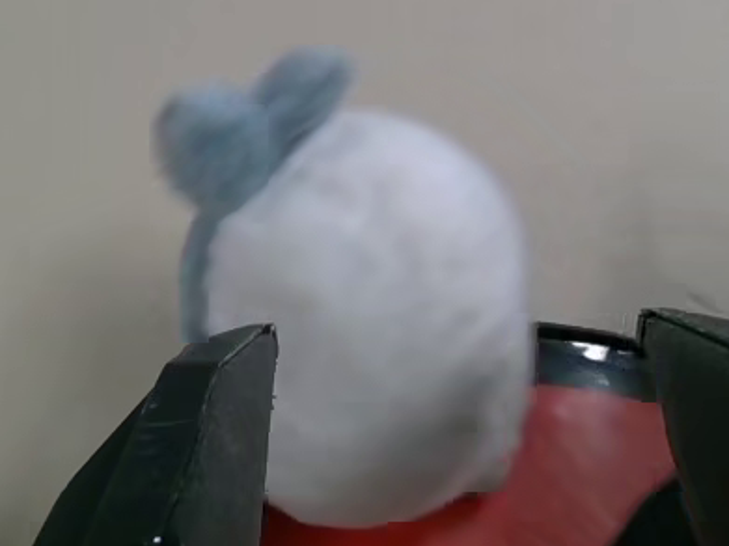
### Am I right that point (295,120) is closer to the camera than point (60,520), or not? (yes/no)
No

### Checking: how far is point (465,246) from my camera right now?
13.1 centimetres

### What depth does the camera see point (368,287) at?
12.7 centimetres

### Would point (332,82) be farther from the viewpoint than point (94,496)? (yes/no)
Yes

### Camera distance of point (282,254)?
12.8 centimetres

